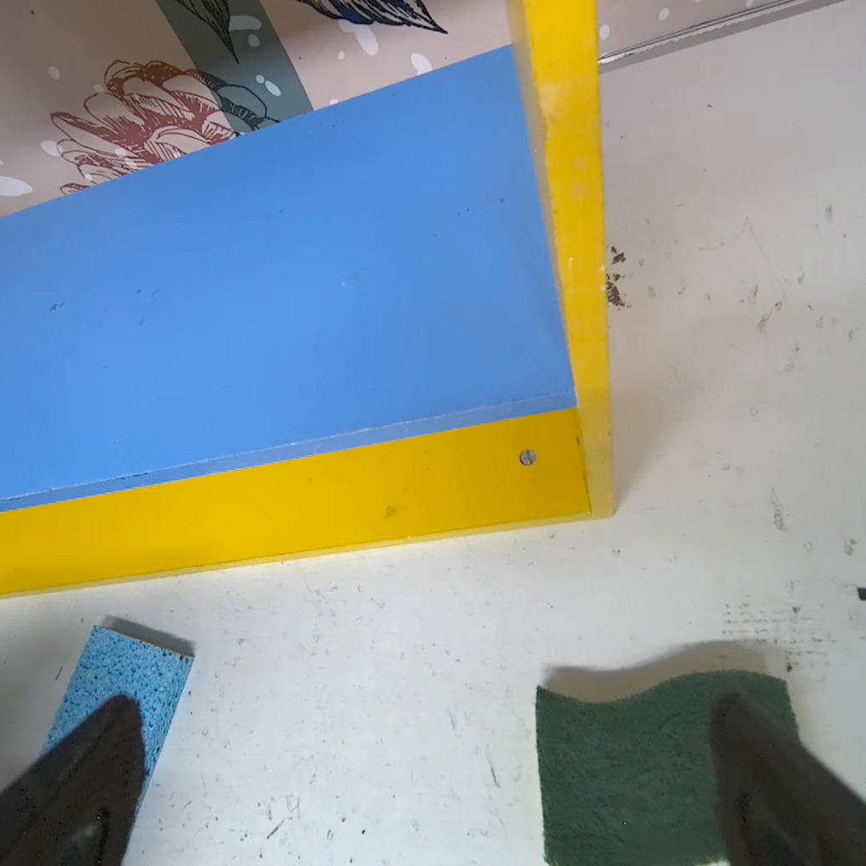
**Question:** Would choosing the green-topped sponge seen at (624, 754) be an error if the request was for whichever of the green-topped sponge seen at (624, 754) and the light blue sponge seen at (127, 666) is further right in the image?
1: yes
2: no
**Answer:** 2

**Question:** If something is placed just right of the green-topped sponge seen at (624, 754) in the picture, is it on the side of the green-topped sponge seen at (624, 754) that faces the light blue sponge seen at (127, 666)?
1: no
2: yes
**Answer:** 1

